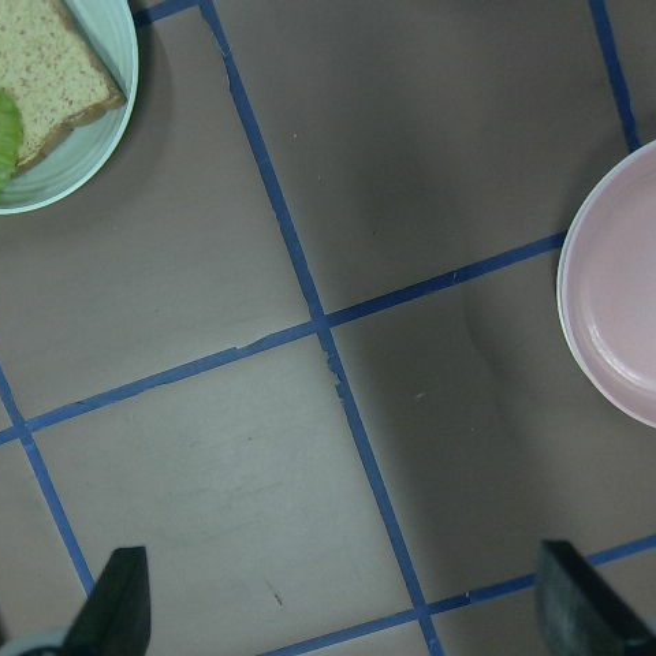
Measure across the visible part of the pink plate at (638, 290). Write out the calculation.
Real size ≈ 17.8 cm
Edge pixels: (640, 149), (640, 420)
Apparent size = 420 − 149 = 271 px
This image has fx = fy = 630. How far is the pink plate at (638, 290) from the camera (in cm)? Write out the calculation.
Depth = focal length × real size / apparent size = 630 × 17.8 / 271 = 41.4 cm
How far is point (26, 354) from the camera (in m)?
0.475
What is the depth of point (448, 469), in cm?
47.3
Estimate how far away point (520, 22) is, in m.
0.421
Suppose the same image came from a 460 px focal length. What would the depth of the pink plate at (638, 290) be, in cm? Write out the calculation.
Depth = focal length × real size / apparent size = 460 × 17.8 / 271 = 30.2 cm
